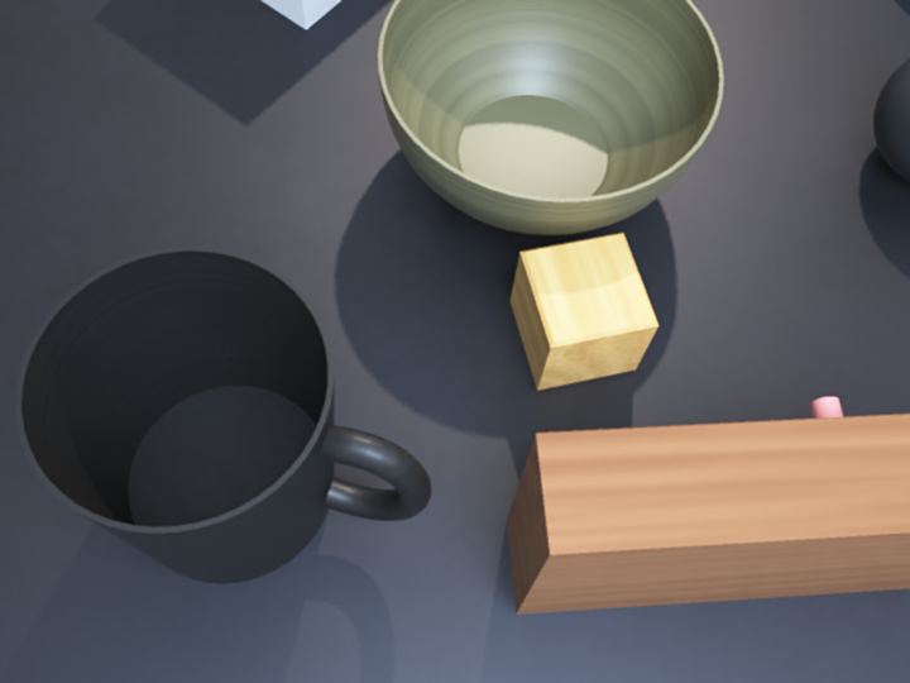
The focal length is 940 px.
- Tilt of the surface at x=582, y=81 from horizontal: 39 degrees
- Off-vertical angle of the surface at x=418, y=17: 12 degrees
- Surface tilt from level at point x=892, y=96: 75 degrees
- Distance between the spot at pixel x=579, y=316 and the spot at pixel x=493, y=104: 4.8 inches
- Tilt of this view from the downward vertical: 26 degrees
